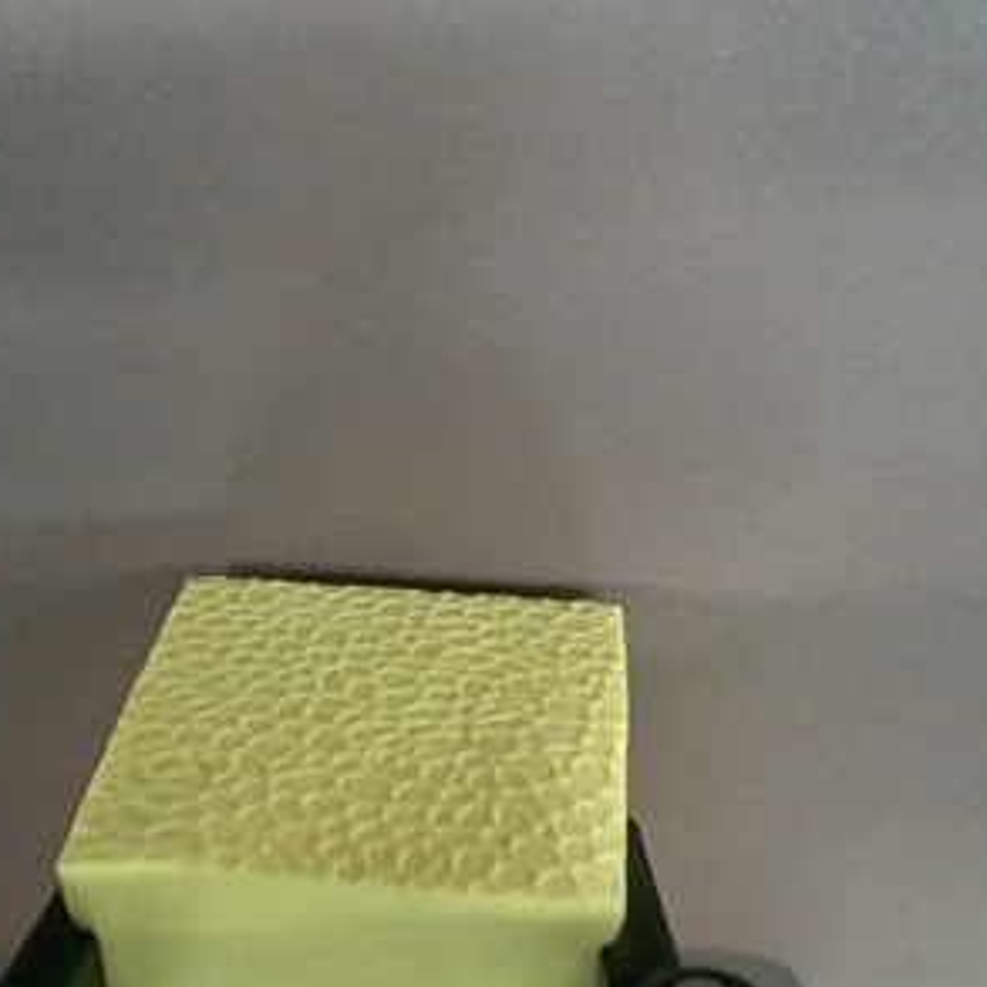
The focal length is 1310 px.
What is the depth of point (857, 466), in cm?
17.5
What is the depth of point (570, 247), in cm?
16.8
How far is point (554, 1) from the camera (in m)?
0.159
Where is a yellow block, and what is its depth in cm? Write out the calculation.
Pixel: (348, 853)
Opposite edges: (65, 894), (621, 894)
Span in the image = 621 − 65 = 556 px
True span ≈ 5.3 cm
Depth = focal length × true span ÷ span in the image = 1310 × 5.3 ÷ 556 = 12.5 cm
